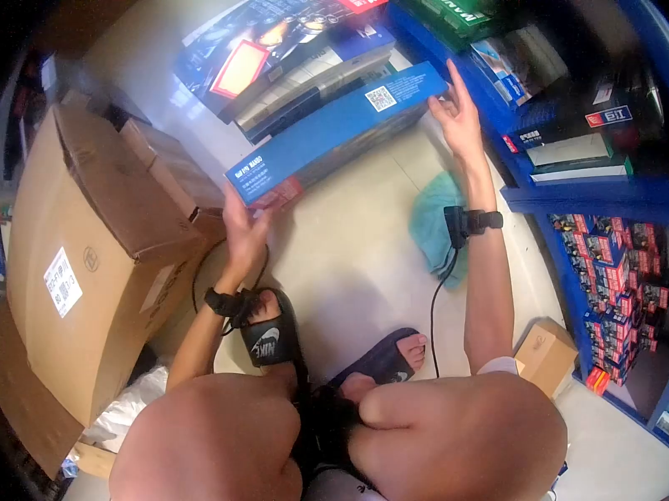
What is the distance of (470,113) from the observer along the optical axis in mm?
301

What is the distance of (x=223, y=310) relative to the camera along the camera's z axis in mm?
375

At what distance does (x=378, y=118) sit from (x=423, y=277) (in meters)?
0.361

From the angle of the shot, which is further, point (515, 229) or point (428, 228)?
point (515, 229)

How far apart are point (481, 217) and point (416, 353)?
0.343 meters

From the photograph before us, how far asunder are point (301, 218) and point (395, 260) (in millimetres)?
217

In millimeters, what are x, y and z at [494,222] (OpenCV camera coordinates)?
(227, -42, 316)

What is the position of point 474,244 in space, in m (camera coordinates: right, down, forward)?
(0.202, -0.010, 0.334)

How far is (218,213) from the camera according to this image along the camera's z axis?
0.384 m

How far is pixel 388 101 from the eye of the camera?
317 mm

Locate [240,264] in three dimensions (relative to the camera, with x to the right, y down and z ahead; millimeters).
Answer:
(-147, 20, 384)

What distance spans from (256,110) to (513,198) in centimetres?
57.4

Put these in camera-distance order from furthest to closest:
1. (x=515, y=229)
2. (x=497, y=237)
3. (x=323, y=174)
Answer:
(x=515, y=229)
(x=323, y=174)
(x=497, y=237)

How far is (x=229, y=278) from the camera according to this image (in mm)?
376

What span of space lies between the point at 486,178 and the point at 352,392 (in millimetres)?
444

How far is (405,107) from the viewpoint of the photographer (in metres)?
0.333

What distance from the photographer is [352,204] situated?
515 millimetres

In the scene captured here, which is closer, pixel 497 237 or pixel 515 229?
pixel 497 237

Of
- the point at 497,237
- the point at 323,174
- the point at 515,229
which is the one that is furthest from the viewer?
the point at 515,229

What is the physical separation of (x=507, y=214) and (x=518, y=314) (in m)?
0.274

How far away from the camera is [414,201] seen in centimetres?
50.6

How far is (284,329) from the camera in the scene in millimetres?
505

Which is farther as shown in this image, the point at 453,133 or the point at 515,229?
the point at 515,229
